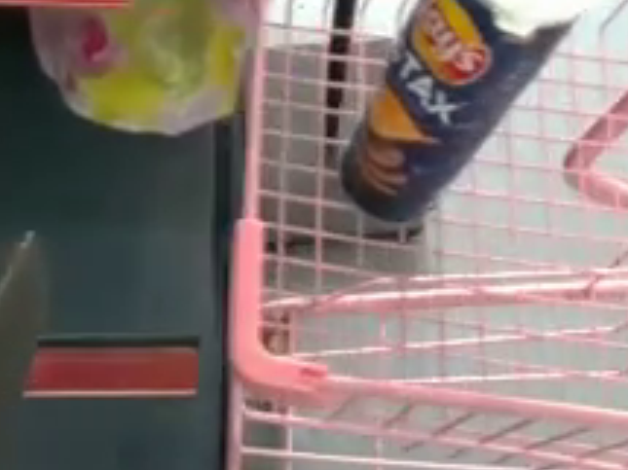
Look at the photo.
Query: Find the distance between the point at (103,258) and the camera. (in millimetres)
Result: about 661 millimetres
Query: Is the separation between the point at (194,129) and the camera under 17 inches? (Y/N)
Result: N
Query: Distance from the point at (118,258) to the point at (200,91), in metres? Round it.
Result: about 0.13 metres
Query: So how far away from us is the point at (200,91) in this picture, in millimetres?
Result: about 675 millimetres
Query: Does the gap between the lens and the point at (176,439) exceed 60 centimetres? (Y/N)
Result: Y
